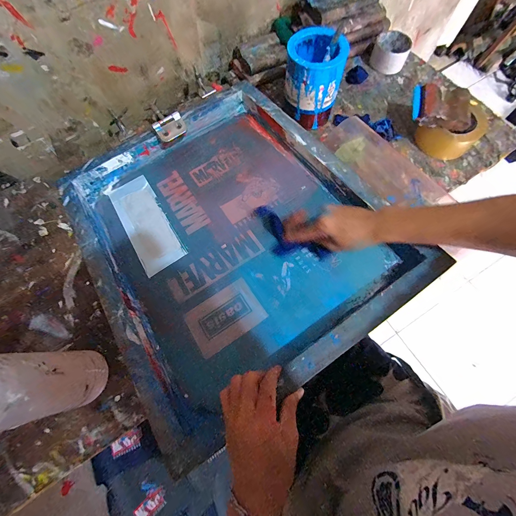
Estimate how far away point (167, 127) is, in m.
0.509
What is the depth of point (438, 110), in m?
0.483
